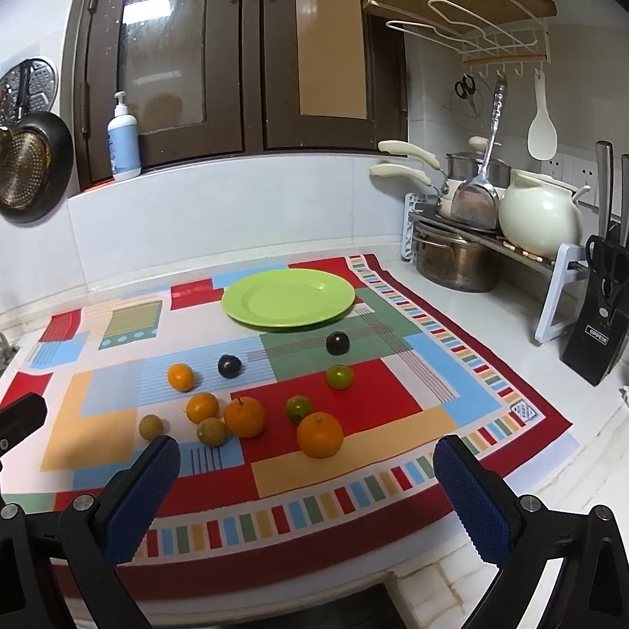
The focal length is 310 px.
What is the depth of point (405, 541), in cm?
18.8
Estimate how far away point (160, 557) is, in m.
0.175
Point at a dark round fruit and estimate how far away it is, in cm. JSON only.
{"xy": [231, 365], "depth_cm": 34.7}
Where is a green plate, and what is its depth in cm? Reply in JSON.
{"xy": [278, 297], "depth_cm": 52.5}
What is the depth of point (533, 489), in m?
0.203
